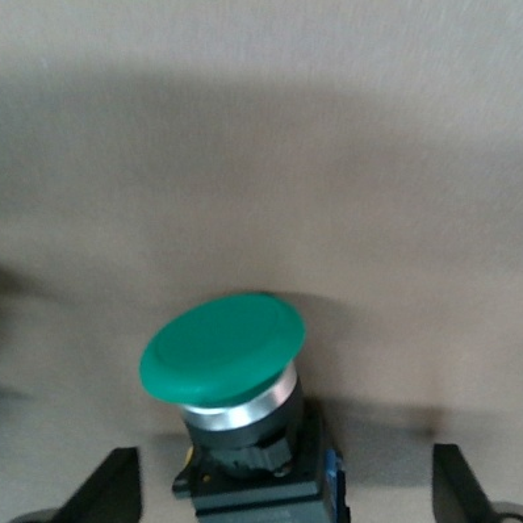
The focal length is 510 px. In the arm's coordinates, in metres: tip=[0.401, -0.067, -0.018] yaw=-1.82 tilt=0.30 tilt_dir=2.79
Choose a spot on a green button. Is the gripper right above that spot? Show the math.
Green button: pixel (222, 347)
Going straight down, the gripper lands at: (288, 458)
Offset right in the image ≈ -0.010 m
Offset up in the image ≈ 0.059 m
Image right, in the arm's axes = (cos(yaw), sin(yaw)) = (cos(-1.82), sin(-1.82)) = (-0.247, -0.969)
Image up, in the arm's axes = (-sin(yaw), cos(yaw)) = (0.969, -0.247)
Move = offset right × image right + offset up × image up = -0.010 × (-0.247, -0.969) + 0.059 × (0.969, -0.247) = (0.060, -0.005) m
New position = tip + move = (0.401, -0.067) + (0.060, -0.005) = (0.461, -0.072) m
Distance to move = √(0.060² + (-0.005)²) = 0.060 m
Lined up (within 0.02 m)? 0.060 ≥ 0.02, so no
